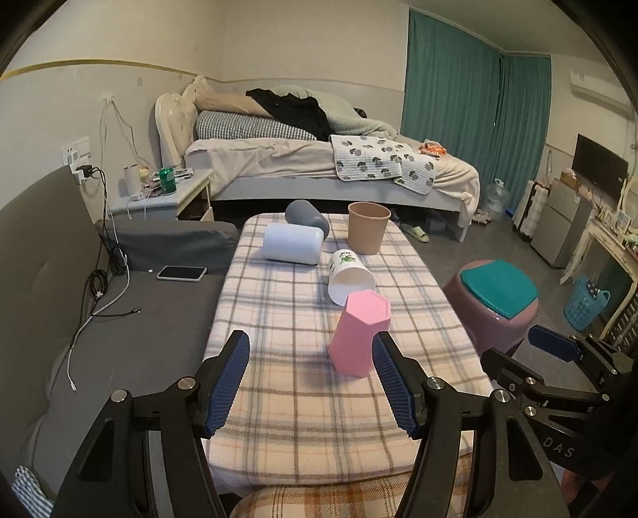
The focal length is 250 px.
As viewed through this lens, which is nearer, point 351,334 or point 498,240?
point 351,334

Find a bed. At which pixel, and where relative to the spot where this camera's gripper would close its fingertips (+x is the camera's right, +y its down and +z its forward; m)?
(319, 159), offset (0.053, -0.692, 1.190)

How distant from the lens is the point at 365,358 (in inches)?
10.30

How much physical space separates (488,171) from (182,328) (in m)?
4.02

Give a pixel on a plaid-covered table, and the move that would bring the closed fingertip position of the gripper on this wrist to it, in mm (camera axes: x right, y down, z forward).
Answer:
(303, 398), offset (-8, 111, 127)

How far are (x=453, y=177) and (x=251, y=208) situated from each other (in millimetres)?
1408

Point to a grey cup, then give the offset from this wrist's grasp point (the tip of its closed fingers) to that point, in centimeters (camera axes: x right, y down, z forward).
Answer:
[307, 217], offset (-0.6, -14.9, 36.8)

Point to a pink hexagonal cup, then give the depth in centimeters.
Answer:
(359,334), 24.4 centimeters

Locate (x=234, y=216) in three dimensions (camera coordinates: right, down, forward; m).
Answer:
(-0.537, -0.401, 1.663)

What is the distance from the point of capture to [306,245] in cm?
43.1

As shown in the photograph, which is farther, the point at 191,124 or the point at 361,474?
the point at 191,124

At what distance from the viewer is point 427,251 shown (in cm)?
152.0

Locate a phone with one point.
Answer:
[181,273]

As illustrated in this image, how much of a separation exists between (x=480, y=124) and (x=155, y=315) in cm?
396.7

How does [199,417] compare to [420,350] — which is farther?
[420,350]

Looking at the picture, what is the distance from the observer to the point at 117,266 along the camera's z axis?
0.68 metres

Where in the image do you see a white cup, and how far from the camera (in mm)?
(293, 243), 433 mm

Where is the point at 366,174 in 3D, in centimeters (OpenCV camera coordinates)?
(33.1, -57.9, 134.4)

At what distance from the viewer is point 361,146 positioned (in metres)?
1.32

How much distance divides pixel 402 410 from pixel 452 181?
171.1cm

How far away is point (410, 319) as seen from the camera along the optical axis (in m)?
0.37

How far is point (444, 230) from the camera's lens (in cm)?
178.1

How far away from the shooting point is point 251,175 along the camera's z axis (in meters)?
1.32
